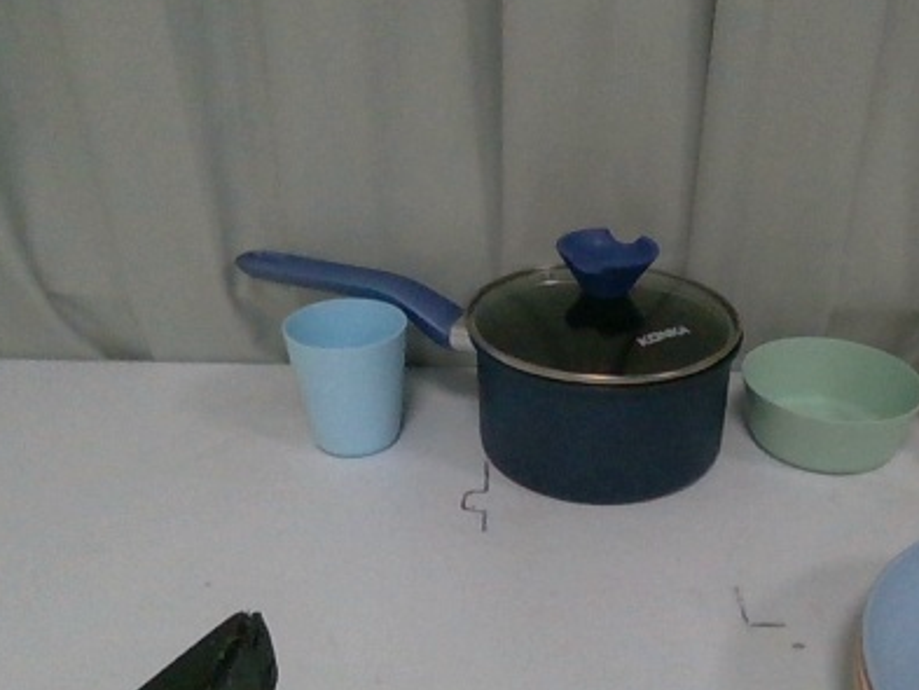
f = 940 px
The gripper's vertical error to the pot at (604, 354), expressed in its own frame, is 16.1 cm down.
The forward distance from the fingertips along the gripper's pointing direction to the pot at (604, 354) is 40.1 cm.
